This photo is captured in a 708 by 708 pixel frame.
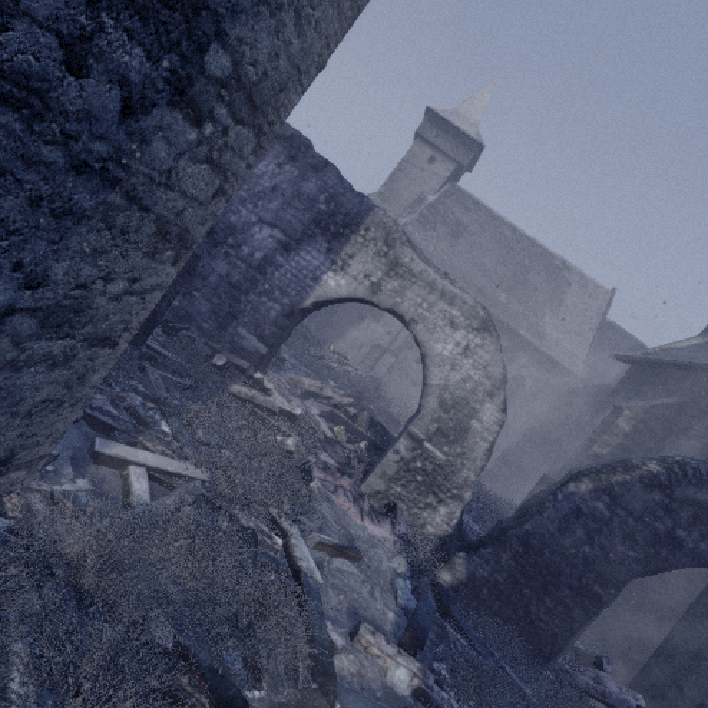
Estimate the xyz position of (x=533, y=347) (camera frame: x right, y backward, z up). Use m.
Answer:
(10.00, -26.00, 0.42)

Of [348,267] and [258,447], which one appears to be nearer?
[258,447]

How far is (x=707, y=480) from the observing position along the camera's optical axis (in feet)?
20.9

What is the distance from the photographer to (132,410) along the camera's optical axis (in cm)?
528

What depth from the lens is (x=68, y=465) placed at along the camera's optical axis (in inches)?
146

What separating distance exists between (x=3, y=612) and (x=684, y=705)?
10.3 meters

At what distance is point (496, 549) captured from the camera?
6806 mm

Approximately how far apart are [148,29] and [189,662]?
3.43m

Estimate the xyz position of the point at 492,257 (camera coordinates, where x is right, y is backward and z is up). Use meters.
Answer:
(8.35, -27.93, 5.92)

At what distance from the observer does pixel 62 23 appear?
54.5 inches

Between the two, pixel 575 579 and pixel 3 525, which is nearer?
pixel 3 525

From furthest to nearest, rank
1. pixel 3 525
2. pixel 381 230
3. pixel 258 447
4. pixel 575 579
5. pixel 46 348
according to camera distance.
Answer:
pixel 381 230 > pixel 575 579 > pixel 258 447 > pixel 3 525 > pixel 46 348

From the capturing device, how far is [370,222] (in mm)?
8273

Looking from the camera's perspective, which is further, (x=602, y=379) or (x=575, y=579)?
(x=602, y=379)

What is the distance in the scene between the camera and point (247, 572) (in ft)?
12.9

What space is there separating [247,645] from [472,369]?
5.63 m

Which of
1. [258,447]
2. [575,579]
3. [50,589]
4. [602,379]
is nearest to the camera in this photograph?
[50,589]

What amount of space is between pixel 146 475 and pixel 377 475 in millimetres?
4542

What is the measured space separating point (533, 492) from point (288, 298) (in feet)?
32.8

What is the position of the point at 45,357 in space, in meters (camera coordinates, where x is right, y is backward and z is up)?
(-1.70, -2.45, -0.02)

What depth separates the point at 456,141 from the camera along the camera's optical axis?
28.2m

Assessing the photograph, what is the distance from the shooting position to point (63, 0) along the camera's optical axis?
1.34 meters

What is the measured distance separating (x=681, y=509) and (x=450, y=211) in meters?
25.0
